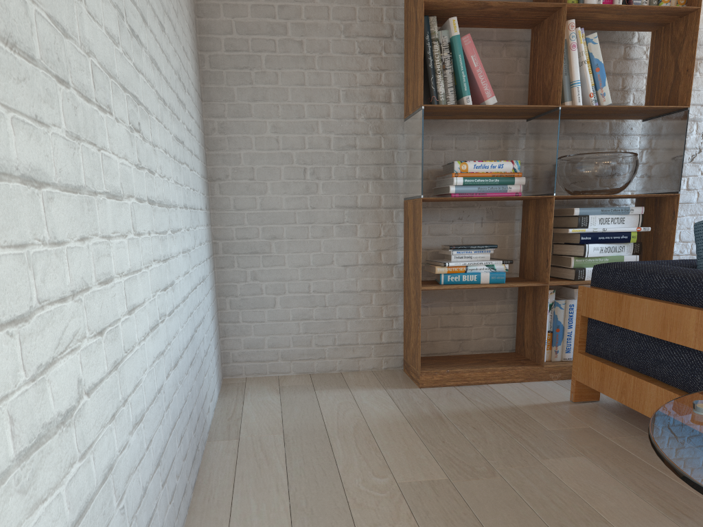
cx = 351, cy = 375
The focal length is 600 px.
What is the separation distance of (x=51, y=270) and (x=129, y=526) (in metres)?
0.52

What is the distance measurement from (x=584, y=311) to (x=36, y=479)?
94.5 inches

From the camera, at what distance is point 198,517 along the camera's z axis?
1.75 metres

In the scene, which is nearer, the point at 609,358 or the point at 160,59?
the point at 160,59

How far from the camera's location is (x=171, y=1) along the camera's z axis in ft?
6.65

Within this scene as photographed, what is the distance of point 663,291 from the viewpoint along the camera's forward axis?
213 centimetres

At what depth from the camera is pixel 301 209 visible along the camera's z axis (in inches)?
123

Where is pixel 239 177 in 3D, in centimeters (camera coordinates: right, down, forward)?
(-57, -101, 306)

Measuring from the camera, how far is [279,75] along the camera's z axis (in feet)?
9.72

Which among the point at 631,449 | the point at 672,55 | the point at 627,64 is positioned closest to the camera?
the point at 631,449

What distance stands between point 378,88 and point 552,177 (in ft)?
3.24

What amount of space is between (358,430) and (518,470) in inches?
27.1

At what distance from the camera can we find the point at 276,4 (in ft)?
9.47

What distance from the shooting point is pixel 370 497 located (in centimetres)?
186

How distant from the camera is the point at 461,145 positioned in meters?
3.17

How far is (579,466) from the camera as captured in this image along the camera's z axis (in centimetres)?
205

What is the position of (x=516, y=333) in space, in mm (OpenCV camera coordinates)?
(937, -238, 3398)

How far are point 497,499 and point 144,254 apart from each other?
4.00ft

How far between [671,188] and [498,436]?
1716 mm

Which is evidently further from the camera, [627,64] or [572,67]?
[627,64]

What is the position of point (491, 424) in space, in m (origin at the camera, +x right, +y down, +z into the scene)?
(0.58, 0.21, 2.49)

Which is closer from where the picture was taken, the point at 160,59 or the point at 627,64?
the point at 160,59

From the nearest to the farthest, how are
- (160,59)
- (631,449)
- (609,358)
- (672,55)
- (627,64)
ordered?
(160,59) → (631,449) → (609,358) → (672,55) → (627,64)
